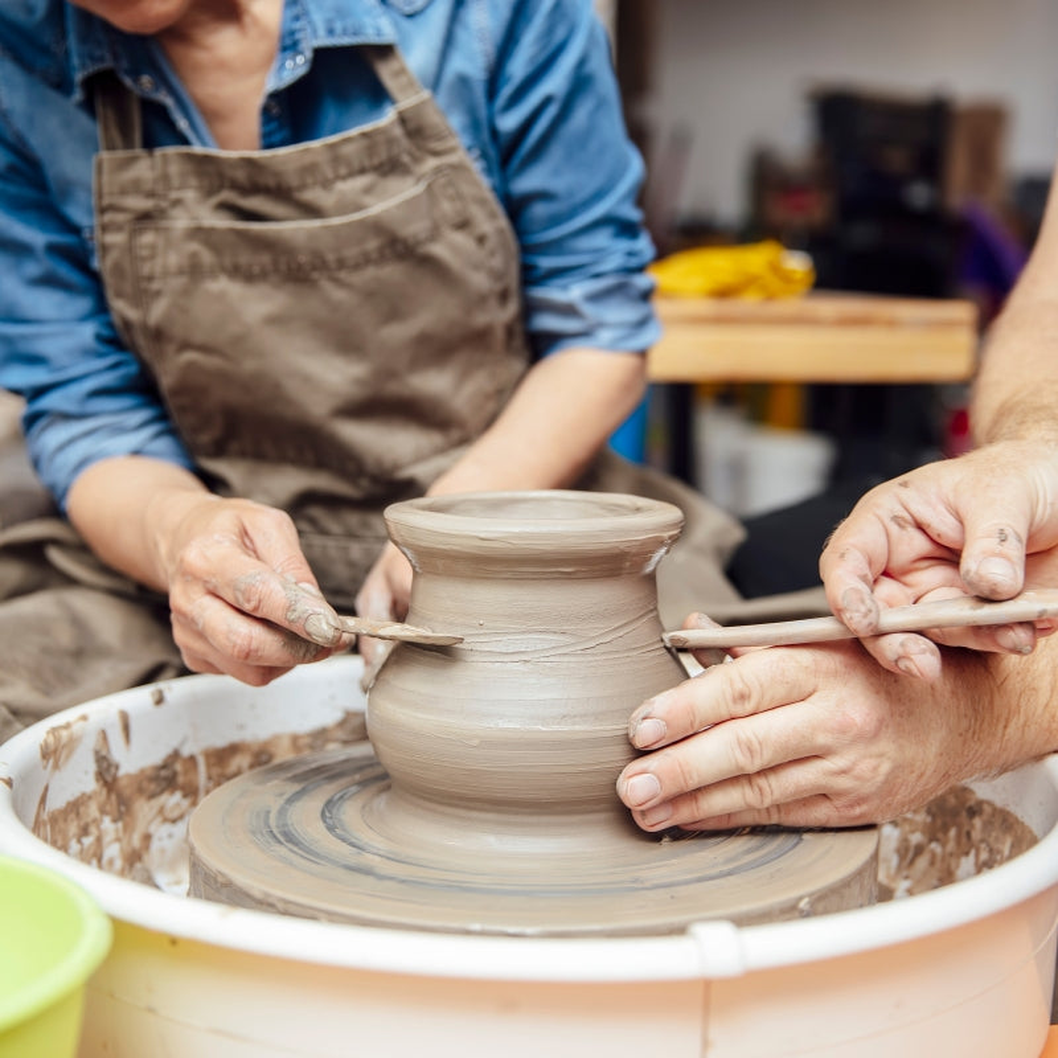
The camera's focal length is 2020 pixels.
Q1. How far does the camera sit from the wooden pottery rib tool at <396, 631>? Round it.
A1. 89 centimeters

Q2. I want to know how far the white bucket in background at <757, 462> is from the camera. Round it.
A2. 281 centimeters

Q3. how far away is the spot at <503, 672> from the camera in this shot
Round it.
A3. 89 centimeters

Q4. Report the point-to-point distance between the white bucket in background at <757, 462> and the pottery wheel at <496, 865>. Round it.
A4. 197 centimeters

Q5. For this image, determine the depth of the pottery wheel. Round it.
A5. 88 centimeters

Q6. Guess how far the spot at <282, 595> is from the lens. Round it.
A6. 93 centimeters

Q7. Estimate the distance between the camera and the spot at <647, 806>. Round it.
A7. 87 centimeters

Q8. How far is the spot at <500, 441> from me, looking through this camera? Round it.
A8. 118 centimeters

